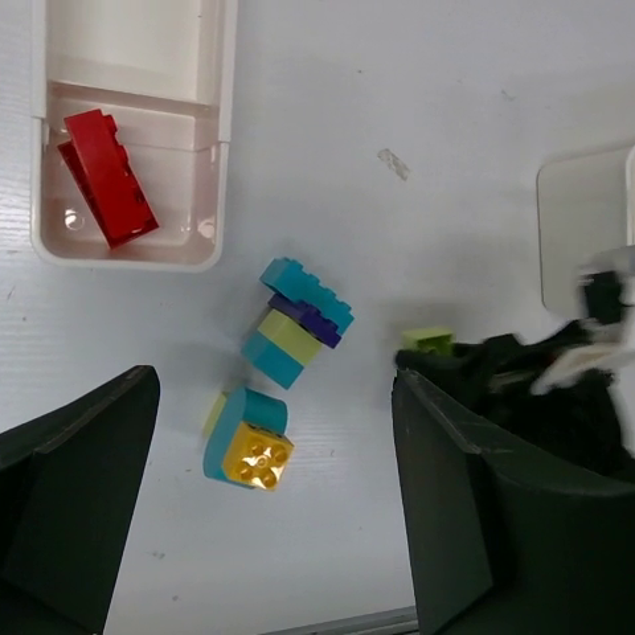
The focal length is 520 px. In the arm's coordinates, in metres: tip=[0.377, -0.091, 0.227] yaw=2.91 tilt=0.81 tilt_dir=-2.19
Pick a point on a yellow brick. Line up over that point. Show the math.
Yellow brick: at (258, 453)
Going straight down, the gripper lands at: (163, 301)
Offset right in the picture ≈ 0.043 m
Offset up in the picture ≈ -0.084 m
Picture right, in the arm's axes = (cos(yaw), sin(yaw)) = (cos(2.91), sin(2.91)) = (-0.973, 0.230)
Picture up, in the arm's axes = (-sin(yaw), cos(yaw)) = (-0.230, -0.973)
Move = offset right × picture right + offset up × picture up = 0.043 × (-0.973, 0.230) + (-0.084) × (-0.230, -0.973) = (-0.023, 0.092) m
Target = tip + move = (0.377, -0.091) + (-0.023, 0.092) = (0.354, 0.001) m
Length of the move = √((-0.023)² + 0.092²) = 0.095 m
Already lined up (within 0.02 m)? 0.095 ≥ 0.02, so no
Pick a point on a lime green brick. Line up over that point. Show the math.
Lime green brick: at (279, 330)
Going straight down, the gripper lands at: (163, 301)
Offset right in the picture ≈ 0.066 m
Offset up in the picture ≈ -0.016 m
Picture right, in the arm's axes = (cos(yaw), sin(yaw)) = (cos(2.91), sin(2.91)) = (-0.973, 0.230)
Picture up, in the arm's axes = (-sin(yaw), cos(yaw)) = (-0.230, -0.973)
Move = offset right × picture right + offset up × picture up = 0.066 × (-0.973, 0.230) + (-0.016) × (-0.230, -0.973) = (-0.061, 0.031) m
Target = tip + move = (0.377, -0.091) + (-0.061, 0.031) = (0.316, -0.060) m
Length of the move = √((-0.061)² + 0.031²) = 0.068 m
Already lined up (within 0.02 m)? 0.068 ≥ 0.02, so no
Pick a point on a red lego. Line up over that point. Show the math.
Red lego: at (94, 158)
Going straight down, the gripper lands at: (163, 301)
Offset right in the picture ≈ -0.041 m
Offset up in the picture ≈ 0.082 m
Picture right, in the arm's axes = (cos(yaw), sin(yaw)) = (cos(2.91), sin(2.91)) = (-0.973, 0.230)
Picture up, in the arm's axes = (-sin(yaw), cos(yaw)) = (-0.230, -0.973)
Move = offset right × picture right + offset up × picture up = -0.041 × (-0.973, 0.230) + 0.082 × (-0.230, -0.973) = (0.021, -0.089) m
Target = tip + move = (0.377, -0.091) + (0.021, -0.089) = (0.398, -0.180) m
Length of the move = √(0.021² + (-0.089)²) = 0.091 m
Already lined up (within 0.02 m)? 0.091 ≥ 0.02, so no
